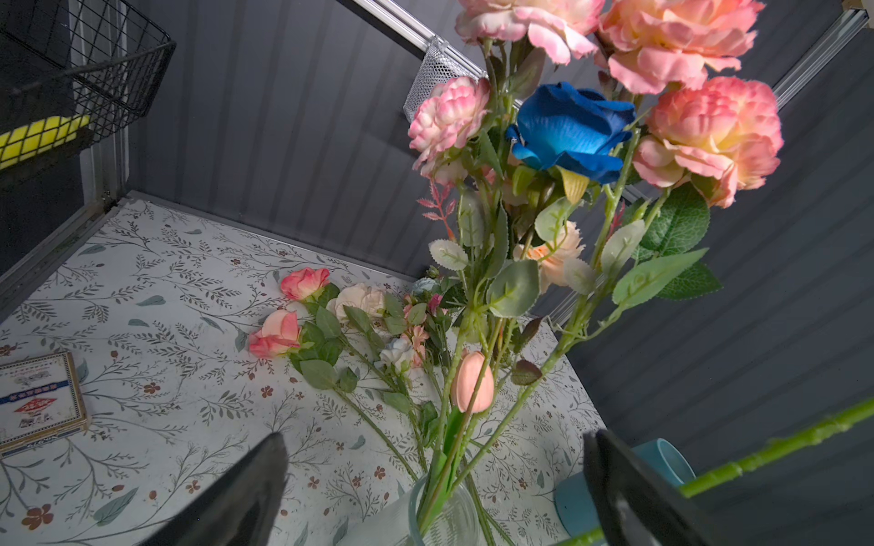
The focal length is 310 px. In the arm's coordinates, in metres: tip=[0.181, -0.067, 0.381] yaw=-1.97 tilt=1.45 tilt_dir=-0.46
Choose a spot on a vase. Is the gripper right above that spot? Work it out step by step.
Vase: at (459, 508)
Going straight down, the gripper lands: below the image
Error right in the image ≈ 0.125 m
Error up in the image ≈ 0.066 m
Image right, in the arm's axes = (cos(yaw), sin(yaw)) = (cos(-1.97), sin(-1.97)) = (-0.389, -0.921)
Image up, in the arm's axes = (-sin(yaw), cos(yaw)) = (0.921, -0.389)
Move = error right × image right + error up × image up = 0.125 × (-0.389, -0.921) + 0.066 × (0.921, -0.389) = (0.012, -0.141) m
Goal = tip + move = (0.181, -0.067) + (0.012, -0.141) = (0.193, -0.208) m
Distance to move = √(0.012² + (-0.141)²) = 0.142 m
Lined up (within 0.02 m)? 0.142 ≥ 0.02, so no
